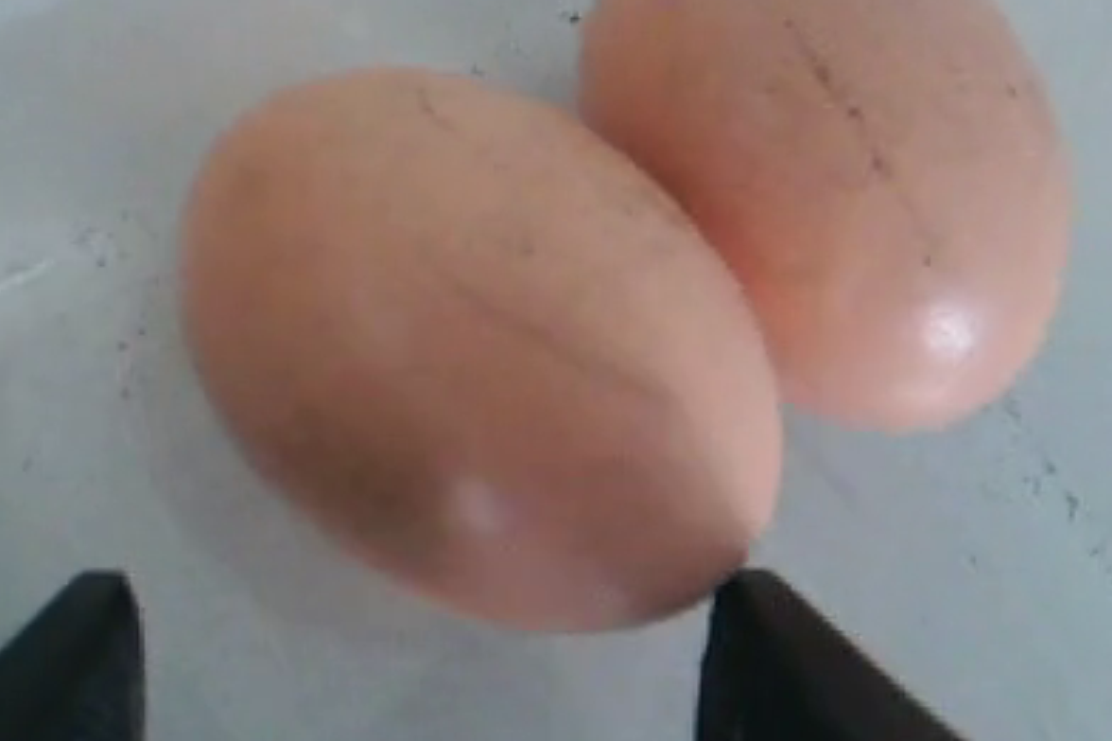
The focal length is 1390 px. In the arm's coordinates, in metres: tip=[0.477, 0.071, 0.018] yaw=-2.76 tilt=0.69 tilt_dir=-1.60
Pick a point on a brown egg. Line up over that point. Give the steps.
Brown egg: at (466, 336)
Going straight down, the gripper lands at: (344, 670)
Offset right in the image ≈ -0.003 m
Offset up in the image ≈ 0.025 m
Image right, in the arm's axes = (cos(yaw), sin(yaw)) = (cos(-2.76), sin(-2.76)) = (-0.928, -0.372)
Image up, in the arm's axes = (-sin(yaw), cos(yaw)) = (0.372, -0.928)
Move = offset right × image right + offset up × image up = -0.003 × (-0.928, -0.372) + 0.025 × (0.372, -0.928) = (0.012, -0.022) m
New position = tip + move = (0.477, 0.071) + (0.012, -0.022) = (0.489, 0.049) m
Distance to move = √(0.012² + (-0.022)²) = 0.025 m
Lined up before moving (within 0.02 m)? 0.025 ≥ 0.02, so no
